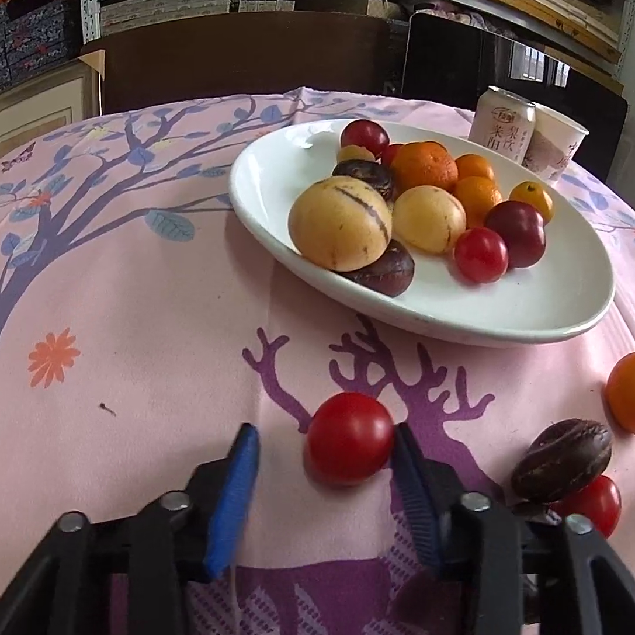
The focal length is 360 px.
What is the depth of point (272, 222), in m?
0.188
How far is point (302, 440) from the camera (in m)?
0.130
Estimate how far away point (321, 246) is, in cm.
12.7
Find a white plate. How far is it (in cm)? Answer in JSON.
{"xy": [557, 299], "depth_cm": 18.2}
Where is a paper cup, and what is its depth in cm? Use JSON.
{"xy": [557, 138], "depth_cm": 27.2}
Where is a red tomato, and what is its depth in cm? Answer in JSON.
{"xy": [349, 439], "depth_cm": 10.9}
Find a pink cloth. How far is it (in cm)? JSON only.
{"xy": [83, 336], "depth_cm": 14.8}
